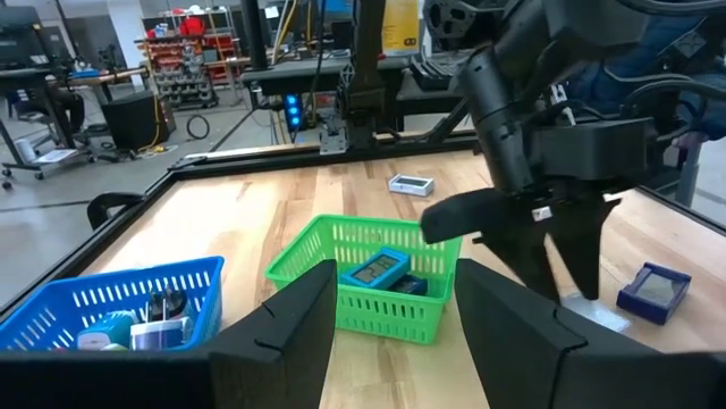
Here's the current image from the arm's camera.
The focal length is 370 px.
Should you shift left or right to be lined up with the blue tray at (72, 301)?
That's left.

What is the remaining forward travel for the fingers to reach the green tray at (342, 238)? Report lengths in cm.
Still 25.2 cm.

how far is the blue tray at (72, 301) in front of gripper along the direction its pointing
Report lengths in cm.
17.2 cm more.

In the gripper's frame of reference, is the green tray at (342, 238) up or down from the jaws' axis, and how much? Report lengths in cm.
The gripper should go 10.5 cm down.

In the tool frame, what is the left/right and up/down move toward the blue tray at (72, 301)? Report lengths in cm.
Move the gripper 26.7 cm to the left and 13.0 cm down.

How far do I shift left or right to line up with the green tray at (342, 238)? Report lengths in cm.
Best guess: 3.6 cm to the left.

